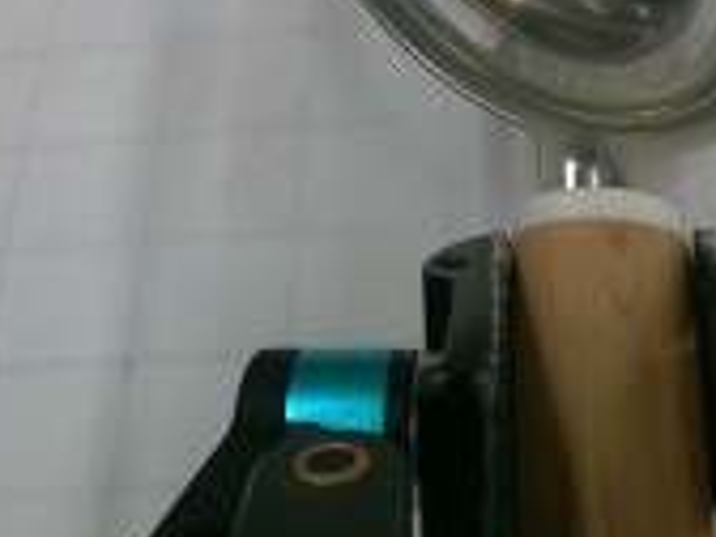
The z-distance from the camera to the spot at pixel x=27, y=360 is 0.149 m.
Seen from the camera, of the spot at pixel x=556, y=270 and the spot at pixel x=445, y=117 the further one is the spot at pixel x=445, y=117.
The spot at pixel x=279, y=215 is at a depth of 0.150 m.
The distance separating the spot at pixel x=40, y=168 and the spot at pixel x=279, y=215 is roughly 0.043 m.
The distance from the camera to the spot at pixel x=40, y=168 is 0.165 m.
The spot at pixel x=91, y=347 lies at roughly 0.148 m from the camera.
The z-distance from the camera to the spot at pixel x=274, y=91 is 0.161 m.
